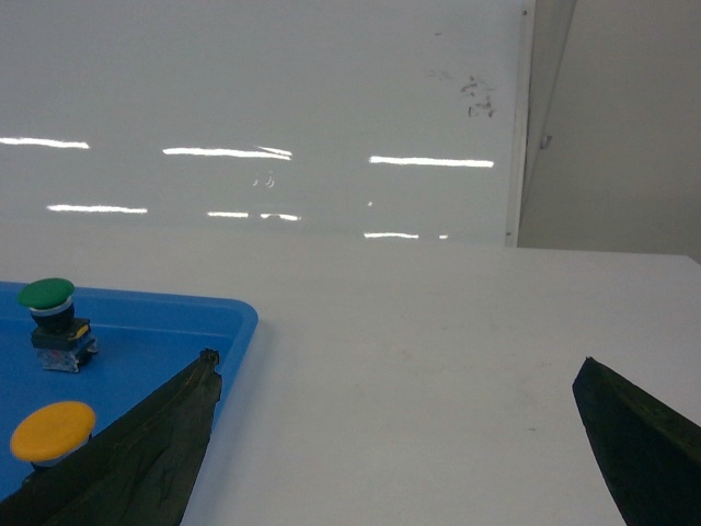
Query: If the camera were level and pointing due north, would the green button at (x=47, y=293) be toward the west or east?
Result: west
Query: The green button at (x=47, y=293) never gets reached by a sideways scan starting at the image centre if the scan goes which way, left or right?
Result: right
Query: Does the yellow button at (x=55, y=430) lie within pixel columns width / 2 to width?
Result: no
